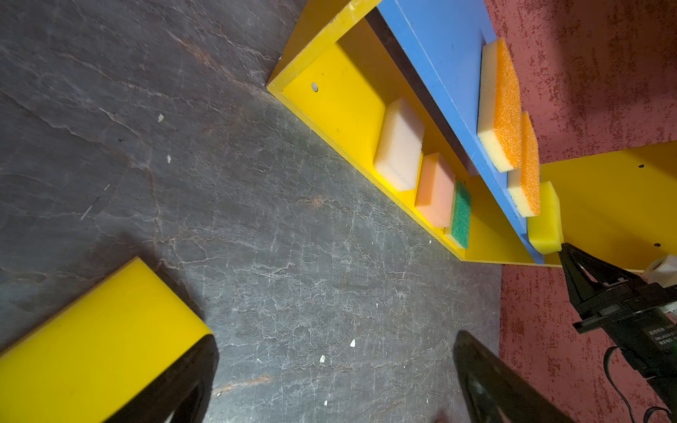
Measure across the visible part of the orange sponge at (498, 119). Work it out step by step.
Real size ≈ 13.2 cm
Opposite edges: (497, 40), (500, 171)
Size in the image = sqrt((500 - 497)^2 + (171 - 40)^2) = 131 px
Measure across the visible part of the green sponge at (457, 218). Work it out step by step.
Real size ≈ 11.9 cm
Opposite edges: (455, 245), (460, 183)
Size in the image = sqrt((460 - 455)^2 + (245 - 183)^2) = 62 px
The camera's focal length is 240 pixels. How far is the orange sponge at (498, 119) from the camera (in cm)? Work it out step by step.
Depth = focal length * real size / size in the image = 240 * 13.2 / 131 = 24.2 cm
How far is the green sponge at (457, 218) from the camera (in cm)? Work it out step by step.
Depth = focal length * real size / size in the image = 240 * 11.9 / 62 = 46.1 cm
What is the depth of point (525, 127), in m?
0.313
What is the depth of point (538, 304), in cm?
69.3
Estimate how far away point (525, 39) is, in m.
0.400
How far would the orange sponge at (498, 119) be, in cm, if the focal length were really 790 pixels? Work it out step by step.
Depth = focal length * real size / size in the image = 790 * 13.2 / 131 = 79.6 cm
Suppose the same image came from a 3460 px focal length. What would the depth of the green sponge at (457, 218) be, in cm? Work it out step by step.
Depth = focal length * real size / size in the image = 3460 * 11.9 / 62 = 664.1 cm
